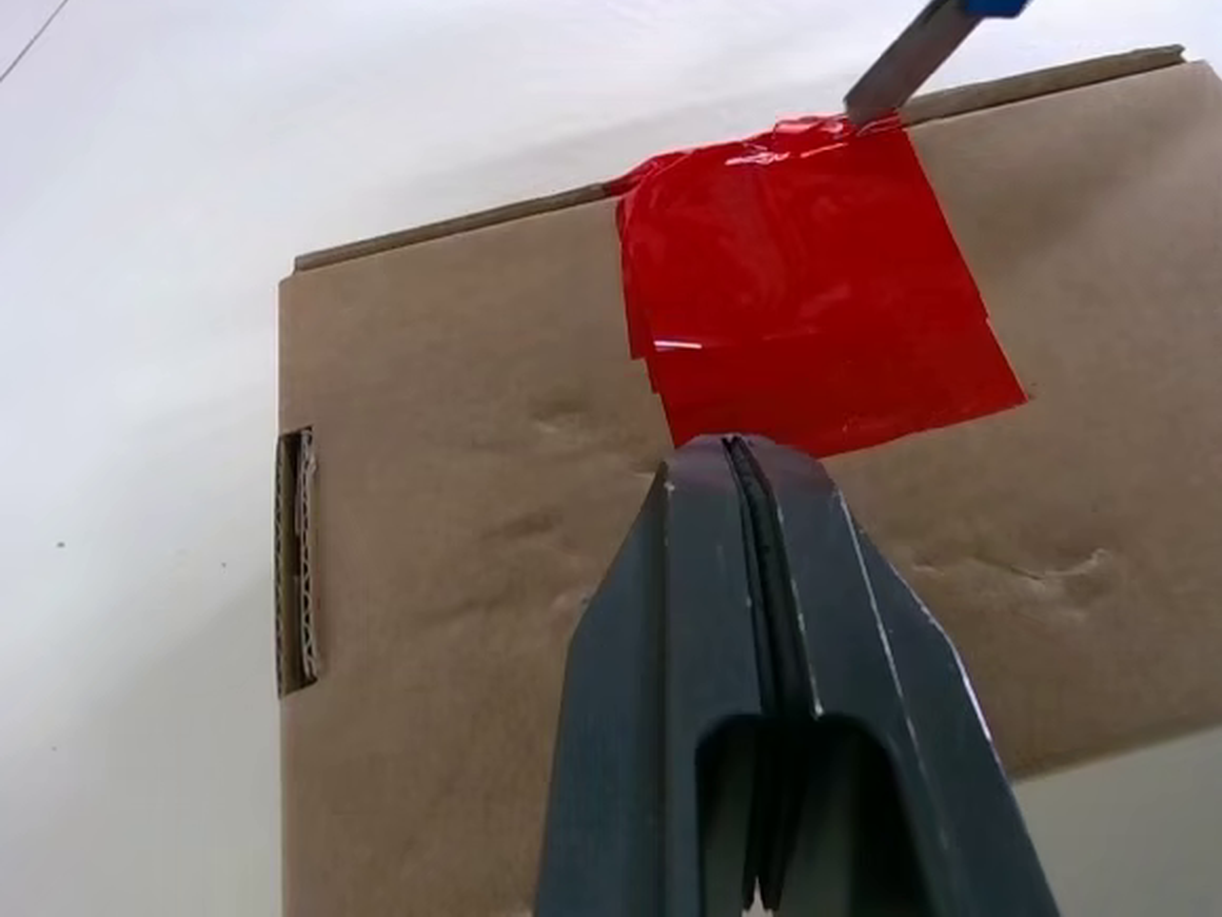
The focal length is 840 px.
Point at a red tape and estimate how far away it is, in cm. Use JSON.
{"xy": [812, 285], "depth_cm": 12.6}
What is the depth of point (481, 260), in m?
0.132
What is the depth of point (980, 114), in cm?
14.0
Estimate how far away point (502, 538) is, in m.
0.110
